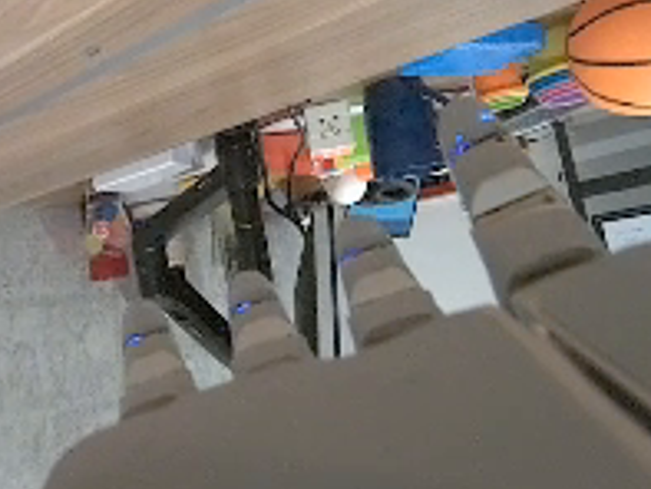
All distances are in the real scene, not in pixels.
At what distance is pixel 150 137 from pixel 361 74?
0.223 meters

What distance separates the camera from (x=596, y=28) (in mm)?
703

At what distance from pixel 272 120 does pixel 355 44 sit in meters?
0.341

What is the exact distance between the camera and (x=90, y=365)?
4.295 ft

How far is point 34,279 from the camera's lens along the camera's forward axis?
4.011 feet

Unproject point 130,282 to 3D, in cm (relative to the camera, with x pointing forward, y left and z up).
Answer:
(142.4, 38.8, -7.1)

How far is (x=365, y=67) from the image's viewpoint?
68.5 centimetres

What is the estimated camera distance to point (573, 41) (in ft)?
2.400

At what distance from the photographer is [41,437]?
1185 millimetres

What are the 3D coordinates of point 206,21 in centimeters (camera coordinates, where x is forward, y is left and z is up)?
(49.4, 8.2, 14.1)

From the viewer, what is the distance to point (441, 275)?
261.4cm

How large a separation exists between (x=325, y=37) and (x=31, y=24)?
0.783 feet

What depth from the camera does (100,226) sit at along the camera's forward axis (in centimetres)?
123.7

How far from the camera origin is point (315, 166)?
1084 mm

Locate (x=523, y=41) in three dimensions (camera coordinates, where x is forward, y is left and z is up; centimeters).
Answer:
(78.7, -18.2, 18.6)
